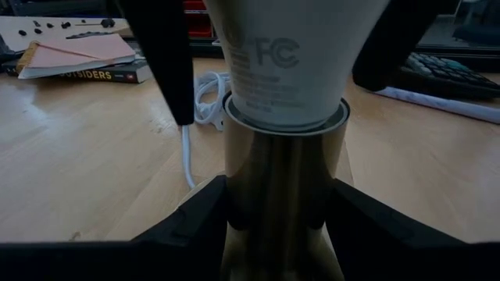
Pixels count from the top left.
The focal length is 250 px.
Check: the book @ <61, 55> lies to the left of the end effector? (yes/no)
yes
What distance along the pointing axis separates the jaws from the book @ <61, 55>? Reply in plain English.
Something like 25.6 cm.
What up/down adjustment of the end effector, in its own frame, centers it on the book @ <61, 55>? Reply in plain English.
Jog 5.0 cm up.
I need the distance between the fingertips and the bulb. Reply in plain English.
Roughly 6.7 cm.
